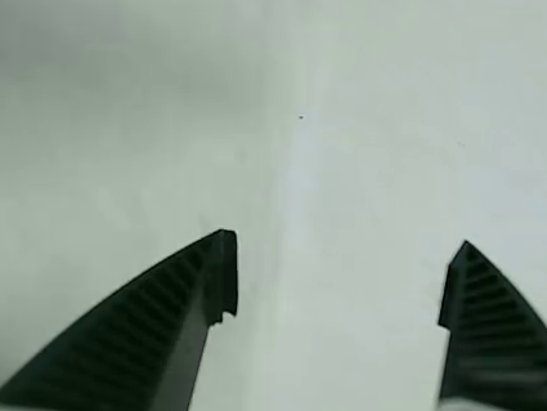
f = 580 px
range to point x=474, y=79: 19 cm.
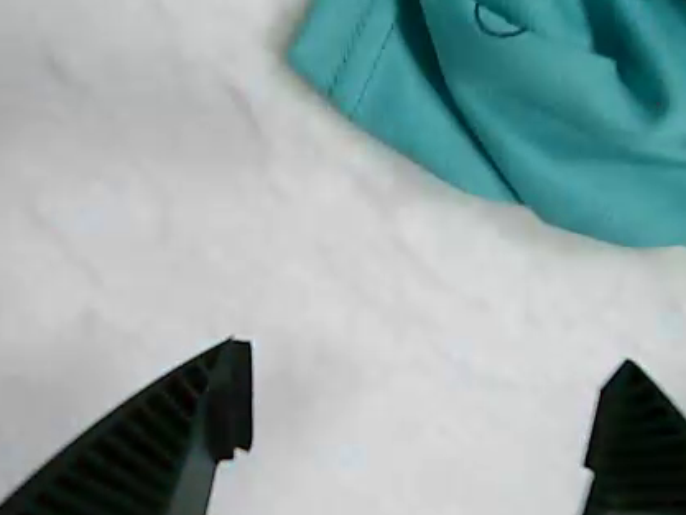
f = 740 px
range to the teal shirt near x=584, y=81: 16 cm.
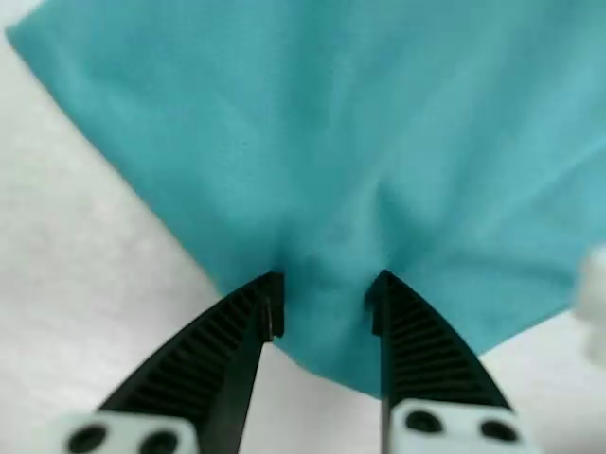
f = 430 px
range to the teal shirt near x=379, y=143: 13 cm.
